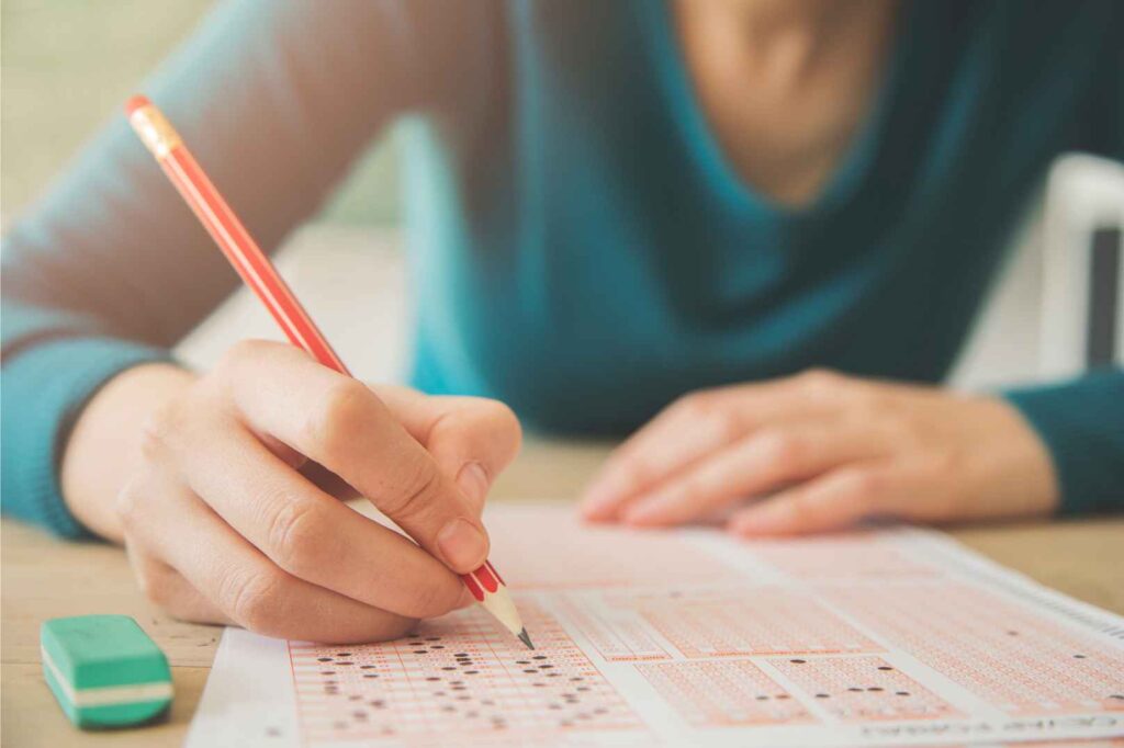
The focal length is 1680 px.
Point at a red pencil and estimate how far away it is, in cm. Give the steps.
Location: (273, 293)
Endpoints: (130, 100), (529, 644)
Size in the image = sqrt((529 - 130)**2 + (644 - 100)**2) = 675 px
Actual size ~ 19.3 cm
Depth = focal length * actual size / size in the image = 1680 * 19.3 / 675 = 48.0 cm
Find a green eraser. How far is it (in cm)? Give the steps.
Location: (104, 670)
Endpoints: (40, 634), (167, 705)
Size in the image = sqrt((167 - 40)**2 + (705 - 634)**2) = 145 px
Actual size ~ 3.5 cm
Depth = focal length * actual size / size in the image = 1680 * 3.5 / 145 = 40.6 cm
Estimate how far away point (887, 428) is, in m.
0.684
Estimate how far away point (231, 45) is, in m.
0.704
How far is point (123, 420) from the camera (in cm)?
55.0
